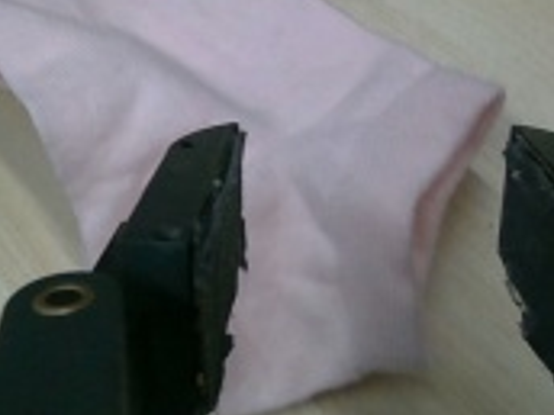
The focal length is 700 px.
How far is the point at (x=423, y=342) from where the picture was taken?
14.9 centimetres

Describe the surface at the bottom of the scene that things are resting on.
It is a light, pale wood-look surface with a faint grain.

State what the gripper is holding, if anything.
Nothing; its jaws are open.

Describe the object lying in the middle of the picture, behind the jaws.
It is a pale pink piece of soft fabric with an open end, which looks like a sock.

